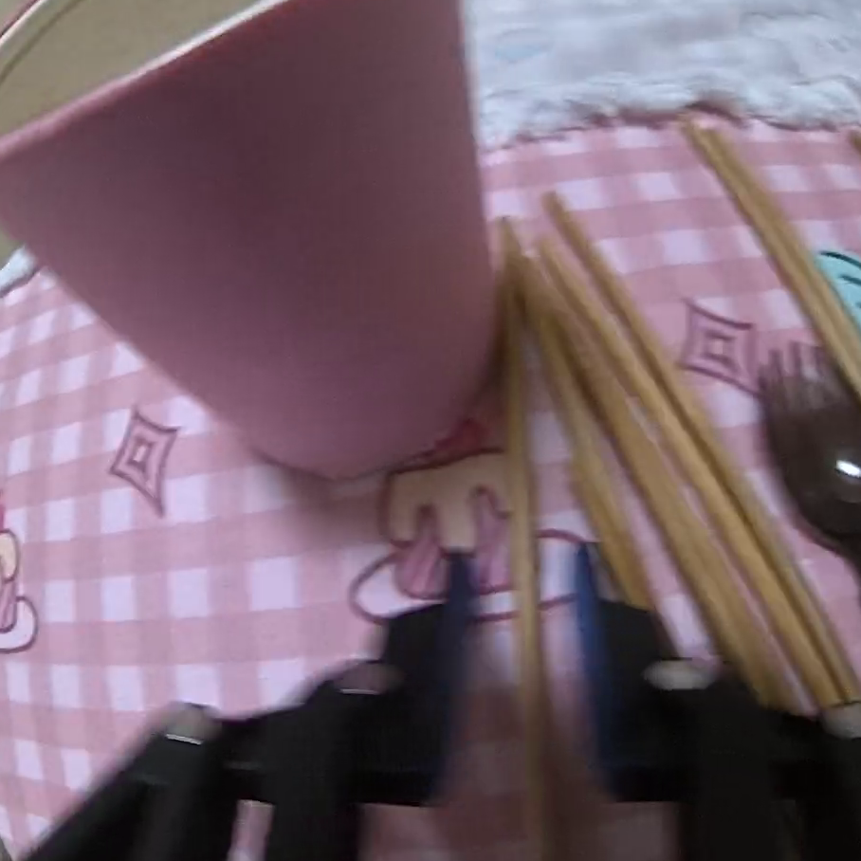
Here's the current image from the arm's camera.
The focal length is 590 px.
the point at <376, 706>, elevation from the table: 4.4 centimeters
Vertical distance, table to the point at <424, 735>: 4.6 centimeters
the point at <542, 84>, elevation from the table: 0.0 centimeters
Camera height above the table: 13.1 centimeters
